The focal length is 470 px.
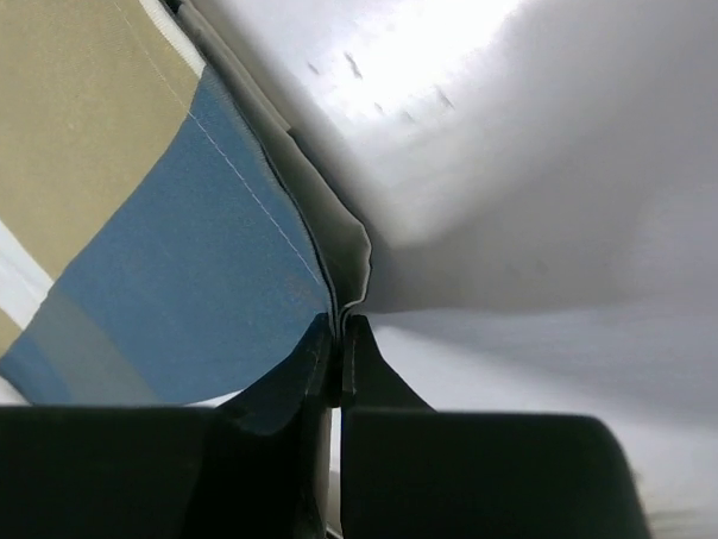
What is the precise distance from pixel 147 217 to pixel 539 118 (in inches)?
5.47

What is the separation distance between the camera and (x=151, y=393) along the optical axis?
0.266 m

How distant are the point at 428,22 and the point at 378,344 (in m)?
0.100

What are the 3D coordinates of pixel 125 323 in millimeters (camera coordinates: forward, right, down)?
(233, -117, 27)

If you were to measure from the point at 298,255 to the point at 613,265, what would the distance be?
85 millimetres

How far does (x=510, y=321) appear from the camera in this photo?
127mm

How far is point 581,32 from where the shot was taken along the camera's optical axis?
0.270ft

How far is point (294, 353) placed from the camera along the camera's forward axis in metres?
0.109

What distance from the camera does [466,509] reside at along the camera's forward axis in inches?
1.17

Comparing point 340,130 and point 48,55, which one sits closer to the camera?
point 340,130

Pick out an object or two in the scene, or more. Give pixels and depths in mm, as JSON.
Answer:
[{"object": "pinched placemat", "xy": [149, 221], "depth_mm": 174}]

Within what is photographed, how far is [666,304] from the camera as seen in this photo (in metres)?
0.104

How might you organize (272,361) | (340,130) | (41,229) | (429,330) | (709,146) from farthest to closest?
(41,229) > (272,361) > (429,330) > (340,130) > (709,146)

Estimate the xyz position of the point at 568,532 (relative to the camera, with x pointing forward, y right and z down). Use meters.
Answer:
(0.029, 0.013, 0.016)

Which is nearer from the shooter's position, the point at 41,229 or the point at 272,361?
the point at 272,361

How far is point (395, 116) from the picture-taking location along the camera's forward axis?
10.8 centimetres

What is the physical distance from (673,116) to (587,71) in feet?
0.056

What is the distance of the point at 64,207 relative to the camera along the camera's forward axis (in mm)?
199
